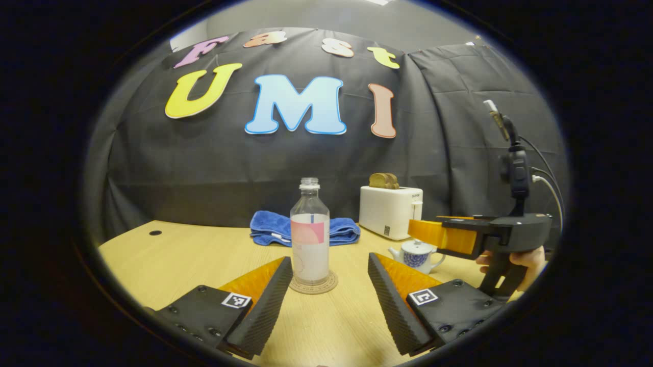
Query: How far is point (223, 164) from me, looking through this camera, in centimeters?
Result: 48.2
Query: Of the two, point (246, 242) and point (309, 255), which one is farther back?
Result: point (246, 242)
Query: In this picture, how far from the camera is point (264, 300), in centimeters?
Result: 7.0
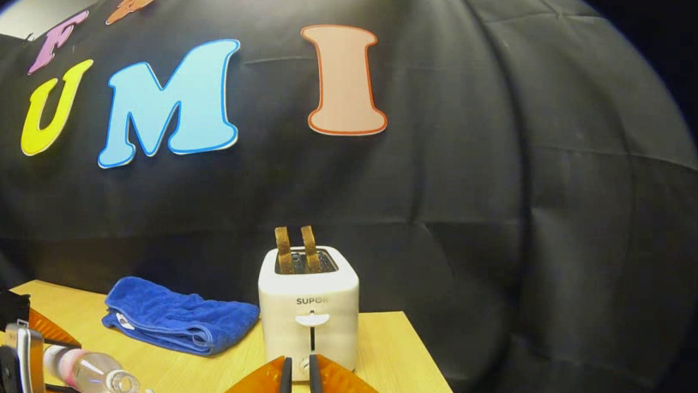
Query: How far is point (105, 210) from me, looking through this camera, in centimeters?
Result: 43.9
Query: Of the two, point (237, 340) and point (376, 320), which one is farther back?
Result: point (376, 320)
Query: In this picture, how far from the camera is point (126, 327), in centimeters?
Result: 32.4
